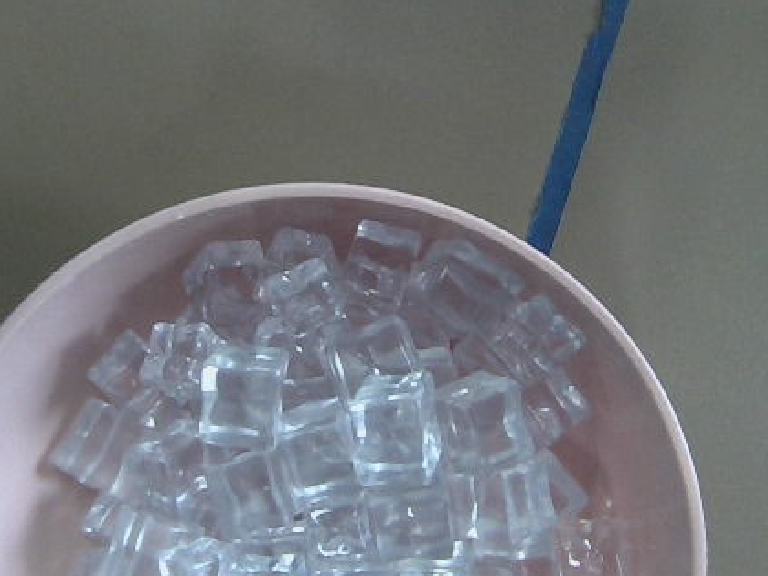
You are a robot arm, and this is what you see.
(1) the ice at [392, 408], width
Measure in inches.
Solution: 1.0 in
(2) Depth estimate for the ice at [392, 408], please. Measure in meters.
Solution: 0.250 m
